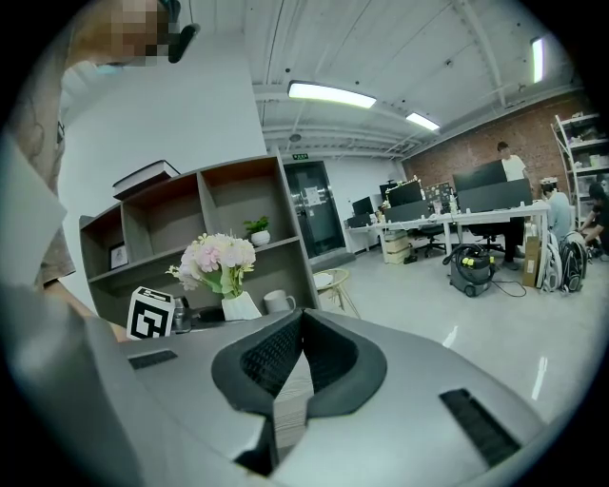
Which is nearer in depth, the flowers at pixel (220, 254) or the surface at (367, 229)? Looking at the flowers at pixel (220, 254) and the surface at (367, 229), the camera sits closer to the flowers at pixel (220, 254).
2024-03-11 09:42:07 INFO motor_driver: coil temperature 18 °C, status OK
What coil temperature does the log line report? The log line reports a coil temperature of 18 °C.
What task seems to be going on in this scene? Using a gripper near a shelf, exact task unclear
What's the distance from my viewpoint to the surface at (417, 148) in cm? The camera depth at the surface at (417, 148) is 335.8 centimeters.
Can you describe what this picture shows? A fisheye view from a gripper shows a grey shelf unit with pink and white flowers, a mug, a small plant and a black-and-white marker cube, with people and desks in a workshop-like office behind.
Please tell me whether the surface at (327, 262) or the surface at (245, 121) is farther from the camera. Of the pair the surface at (327, 262) and the surface at (245, 121), the one farther out is the surface at (327, 262).
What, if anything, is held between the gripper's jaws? Nothing clearly visible
